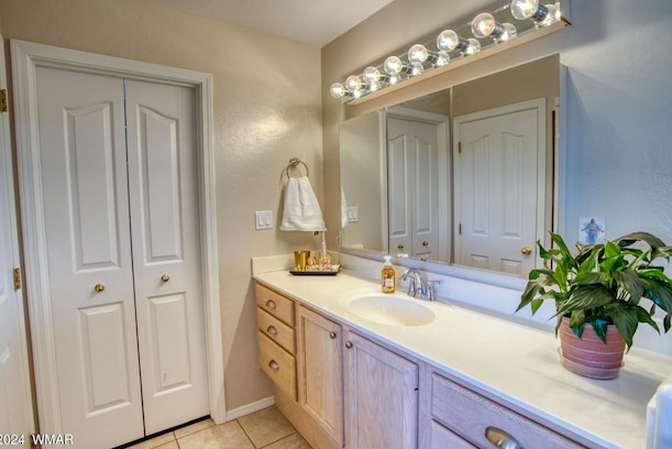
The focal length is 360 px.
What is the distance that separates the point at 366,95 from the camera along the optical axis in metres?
2.00

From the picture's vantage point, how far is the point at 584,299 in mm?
829

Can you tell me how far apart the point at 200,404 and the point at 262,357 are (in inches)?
17.7

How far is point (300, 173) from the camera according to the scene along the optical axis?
2357 millimetres

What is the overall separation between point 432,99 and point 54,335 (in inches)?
82.5

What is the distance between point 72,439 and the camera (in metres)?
1.79

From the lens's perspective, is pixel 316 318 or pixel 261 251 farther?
pixel 261 251

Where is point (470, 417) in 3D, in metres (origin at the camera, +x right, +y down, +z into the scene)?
(0.35, 0.51, 0.95)

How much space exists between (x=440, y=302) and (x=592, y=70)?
995 mm

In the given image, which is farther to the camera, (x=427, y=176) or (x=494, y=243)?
(x=427, y=176)

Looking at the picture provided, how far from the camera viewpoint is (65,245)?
5.70ft

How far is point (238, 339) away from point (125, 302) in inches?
25.4

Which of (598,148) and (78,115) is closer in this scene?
(598,148)

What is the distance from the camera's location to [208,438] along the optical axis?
1985 millimetres

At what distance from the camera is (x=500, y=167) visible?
142 centimetres

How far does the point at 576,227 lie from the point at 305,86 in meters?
1.77

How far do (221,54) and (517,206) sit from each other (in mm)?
1742

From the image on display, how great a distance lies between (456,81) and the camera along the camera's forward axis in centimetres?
158

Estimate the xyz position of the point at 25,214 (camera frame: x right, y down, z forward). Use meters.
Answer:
(-1.36, -0.05, 1.59)

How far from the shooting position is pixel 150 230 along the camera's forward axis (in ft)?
6.36

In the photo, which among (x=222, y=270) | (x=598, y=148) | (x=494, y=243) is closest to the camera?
(x=598, y=148)

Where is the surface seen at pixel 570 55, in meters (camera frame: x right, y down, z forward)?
(0.78, -0.56, 1.21)

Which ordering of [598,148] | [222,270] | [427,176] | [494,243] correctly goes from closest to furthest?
[598,148]
[494,243]
[427,176]
[222,270]
